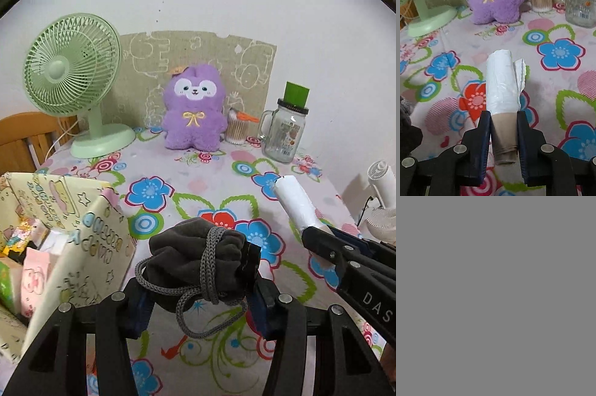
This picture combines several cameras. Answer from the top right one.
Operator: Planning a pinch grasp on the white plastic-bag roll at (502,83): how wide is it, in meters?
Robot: 0.025 m
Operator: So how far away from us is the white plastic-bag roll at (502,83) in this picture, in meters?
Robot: 0.134 m
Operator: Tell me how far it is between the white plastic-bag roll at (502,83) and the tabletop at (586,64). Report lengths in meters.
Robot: 0.175 m
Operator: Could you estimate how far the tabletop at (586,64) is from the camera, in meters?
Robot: 0.246 m
